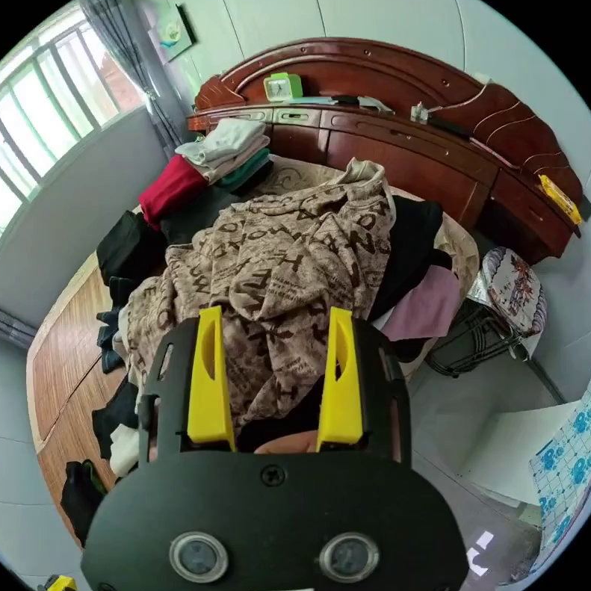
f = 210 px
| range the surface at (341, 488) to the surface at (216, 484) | 32 millimeters. |
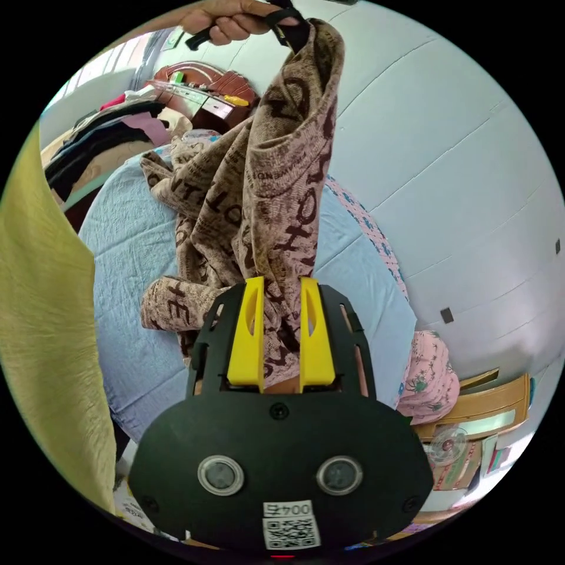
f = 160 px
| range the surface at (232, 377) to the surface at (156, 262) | 344 millimeters. |
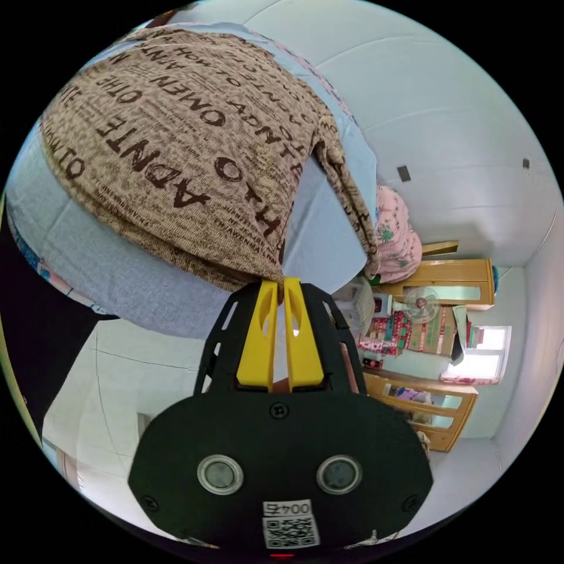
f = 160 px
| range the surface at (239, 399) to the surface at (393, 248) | 1595 millimeters. |
